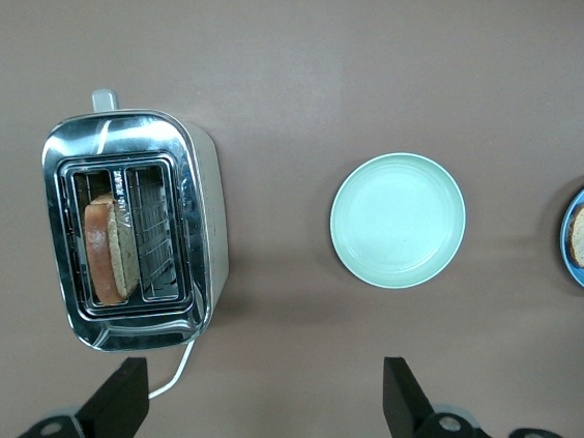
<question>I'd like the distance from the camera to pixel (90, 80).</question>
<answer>550 millimetres</answer>
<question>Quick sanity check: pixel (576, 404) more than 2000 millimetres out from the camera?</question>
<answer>no</answer>
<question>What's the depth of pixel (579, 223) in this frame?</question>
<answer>599 millimetres</answer>
